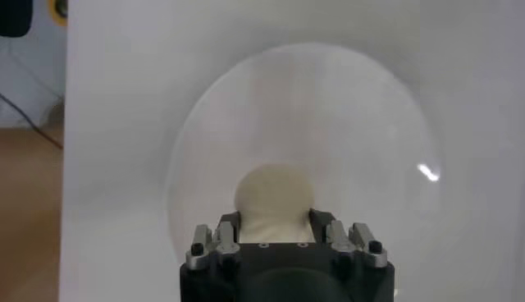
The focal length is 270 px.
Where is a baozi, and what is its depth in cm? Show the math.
Location: (273, 190)
Endpoints: (235, 203), (313, 203)
Span in pixels = 313 - 235 = 78 px
Real span: about 7.0 cm
Distance = focal length * real span / span in pixels = 270 * 7.0 / 78 = 24.2 cm
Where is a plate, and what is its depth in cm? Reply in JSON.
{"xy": [370, 123], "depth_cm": 31.5}
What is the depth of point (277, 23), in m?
0.290
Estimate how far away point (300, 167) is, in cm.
30.1
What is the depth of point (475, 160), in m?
0.369
